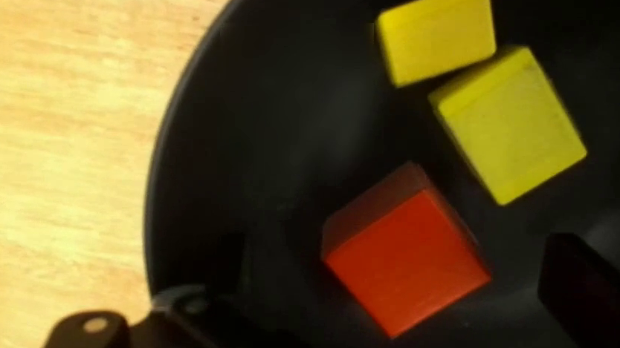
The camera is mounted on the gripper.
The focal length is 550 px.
spatial distance the spot at pixel (349, 245) to the yellow block at (513, 130) (inches): 2.1
depth of the yellow block at (513, 130) (inches): 5.8
the red block at (407, 264) distance to camera (inches): 5.8
range delta the spot at pixel (21, 230) minus the spot at pixel (349, 245) (inches): 2.0
